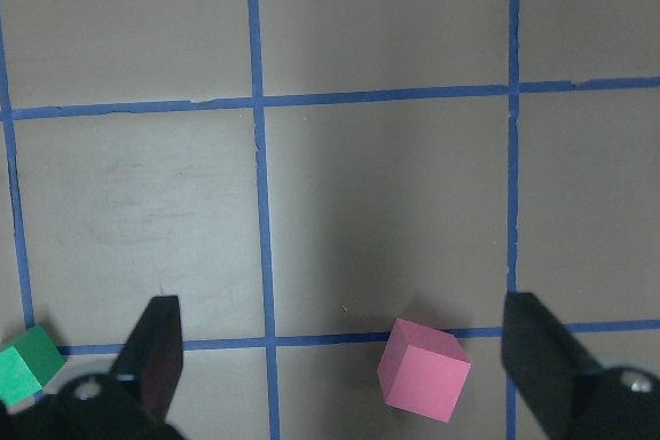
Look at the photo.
Does the pink cube at x=422, y=377 measure less than 3 cm in width?
Options: Yes | No
No
Where the pink cube at x=422, y=377 is the reference, is the green cube at x=17, y=362 right or left of it in the photo?
Options: left | right
left
